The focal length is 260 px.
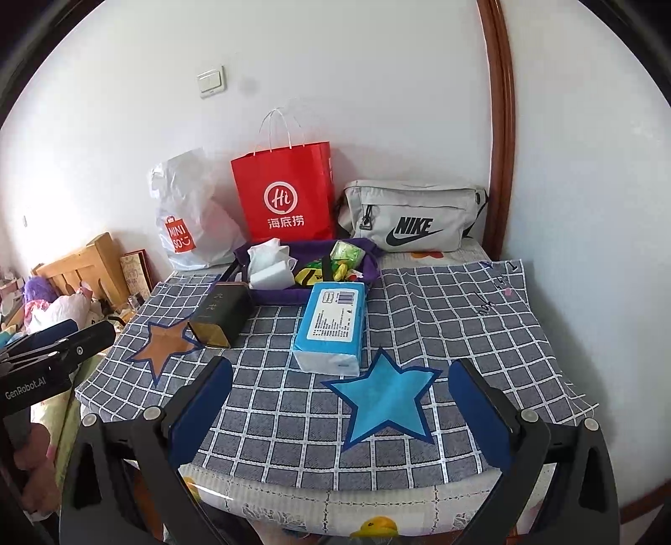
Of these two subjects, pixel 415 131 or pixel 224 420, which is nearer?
pixel 224 420

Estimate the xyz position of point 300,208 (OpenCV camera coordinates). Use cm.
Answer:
(-10.1, -18.7, 60.8)

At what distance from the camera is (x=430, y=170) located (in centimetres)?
65.0

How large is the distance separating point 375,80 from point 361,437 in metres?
0.760

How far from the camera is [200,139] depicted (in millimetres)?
595

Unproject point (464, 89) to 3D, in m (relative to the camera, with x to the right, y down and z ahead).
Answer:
(0.338, -0.539, 0.500)

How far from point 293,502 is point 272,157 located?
644 mm

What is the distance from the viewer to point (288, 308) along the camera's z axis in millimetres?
497

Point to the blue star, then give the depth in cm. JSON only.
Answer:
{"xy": [384, 398], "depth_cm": 32.0}

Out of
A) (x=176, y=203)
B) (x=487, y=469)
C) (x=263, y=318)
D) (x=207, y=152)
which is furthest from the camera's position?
(x=207, y=152)

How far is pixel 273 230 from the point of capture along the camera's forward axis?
648 millimetres

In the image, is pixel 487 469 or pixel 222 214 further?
pixel 222 214

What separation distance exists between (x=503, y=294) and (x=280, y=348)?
451 millimetres

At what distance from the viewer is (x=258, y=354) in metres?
0.406

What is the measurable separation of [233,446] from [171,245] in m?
0.565

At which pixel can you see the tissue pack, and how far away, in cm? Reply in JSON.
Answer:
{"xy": [334, 325], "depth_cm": 37.1}

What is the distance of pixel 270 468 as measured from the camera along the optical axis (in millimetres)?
247

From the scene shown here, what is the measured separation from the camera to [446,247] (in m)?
0.619

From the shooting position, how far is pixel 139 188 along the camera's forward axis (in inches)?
26.44
